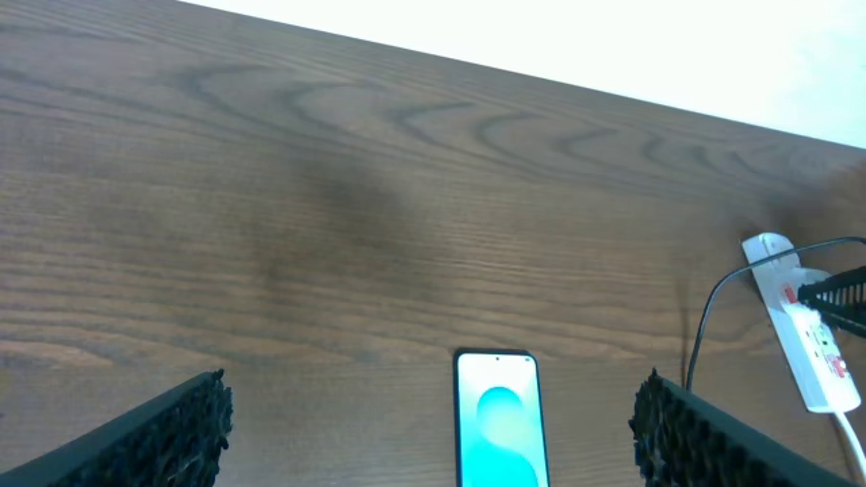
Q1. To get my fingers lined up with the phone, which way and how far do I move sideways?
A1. 51 mm to the right, more or less.

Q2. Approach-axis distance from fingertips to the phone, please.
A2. Still 203 mm.

